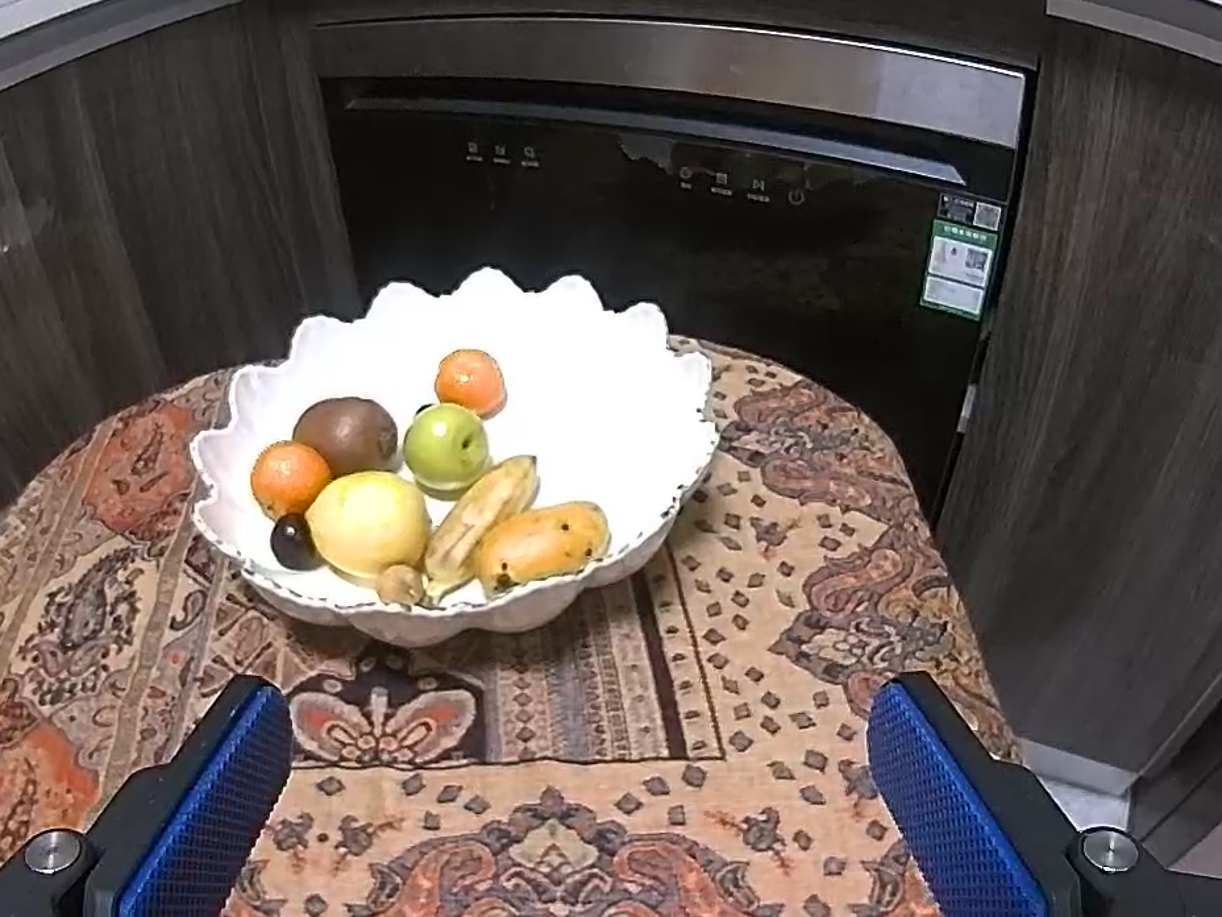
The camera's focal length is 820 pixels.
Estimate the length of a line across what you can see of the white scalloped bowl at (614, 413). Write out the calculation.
Physical span: about 27.2 cm
Edges: (204, 492), (711, 421)
Span in pixels = sqrt((711 - 204)^2 + (492 - 421)^2) = 512 px
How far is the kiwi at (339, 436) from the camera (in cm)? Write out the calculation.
Physical span: about 5.5 cm
Edges: (302, 441), (396, 430)
Span in pixels = sqrt((396 - 302)^2 + (441 - 430)^2) = 95 px
Depth = focal length * physical span / span in pixels = 820 * 5.5 / 95 = 47.5 cm
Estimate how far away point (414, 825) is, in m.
0.313
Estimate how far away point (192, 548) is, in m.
0.444
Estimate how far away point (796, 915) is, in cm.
27.0
